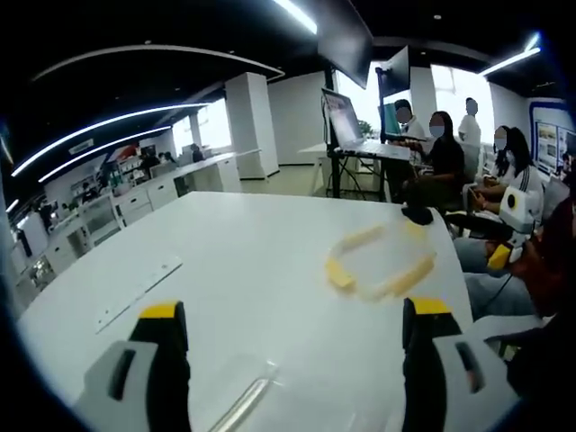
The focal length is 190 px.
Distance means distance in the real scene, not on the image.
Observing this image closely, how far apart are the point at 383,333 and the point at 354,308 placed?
0.201ft

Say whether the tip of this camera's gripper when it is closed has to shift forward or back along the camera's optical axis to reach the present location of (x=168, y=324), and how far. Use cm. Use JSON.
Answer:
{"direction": "back", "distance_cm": 5.8}

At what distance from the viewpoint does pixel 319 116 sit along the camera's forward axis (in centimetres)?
432.8

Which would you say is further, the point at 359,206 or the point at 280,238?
the point at 359,206

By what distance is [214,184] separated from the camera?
2.859 m

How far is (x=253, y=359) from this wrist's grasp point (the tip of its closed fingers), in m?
0.149

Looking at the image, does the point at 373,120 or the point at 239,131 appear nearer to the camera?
the point at 373,120

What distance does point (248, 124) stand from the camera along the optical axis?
3812 mm

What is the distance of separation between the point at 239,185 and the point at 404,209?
3.004 meters

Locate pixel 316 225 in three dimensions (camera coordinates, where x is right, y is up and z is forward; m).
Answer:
(0.062, -0.027, 0.476)

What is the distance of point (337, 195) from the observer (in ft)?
2.855

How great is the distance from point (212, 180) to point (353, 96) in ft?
11.308

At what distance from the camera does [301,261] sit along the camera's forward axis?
0.357 metres

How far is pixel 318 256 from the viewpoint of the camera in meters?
0.362

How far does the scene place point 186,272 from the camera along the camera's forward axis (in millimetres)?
355

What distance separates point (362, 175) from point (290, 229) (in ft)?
11.063

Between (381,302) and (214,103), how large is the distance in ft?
20.430

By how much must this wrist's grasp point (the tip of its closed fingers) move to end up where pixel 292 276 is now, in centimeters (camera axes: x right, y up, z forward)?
(0.3, -5.8, 19.7)

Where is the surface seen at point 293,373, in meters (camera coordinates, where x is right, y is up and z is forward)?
(0.002, -0.183, 0.161)

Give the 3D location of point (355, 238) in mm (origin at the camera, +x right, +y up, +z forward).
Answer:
(135, -49, 380)

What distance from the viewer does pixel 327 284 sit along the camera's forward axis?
29.1cm

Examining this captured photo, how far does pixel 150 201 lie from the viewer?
178.6 cm

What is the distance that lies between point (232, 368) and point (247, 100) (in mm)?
4424

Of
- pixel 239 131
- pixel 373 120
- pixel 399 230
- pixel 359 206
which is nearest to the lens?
pixel 399 230

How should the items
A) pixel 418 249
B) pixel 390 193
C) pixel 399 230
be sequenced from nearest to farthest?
1. pixel 418 249
2. pixel 399 230
3. pixel 390 193

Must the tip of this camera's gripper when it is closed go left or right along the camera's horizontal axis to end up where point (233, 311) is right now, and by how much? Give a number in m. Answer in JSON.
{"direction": "left", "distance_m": 0.088}

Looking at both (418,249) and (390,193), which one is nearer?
(418,249)
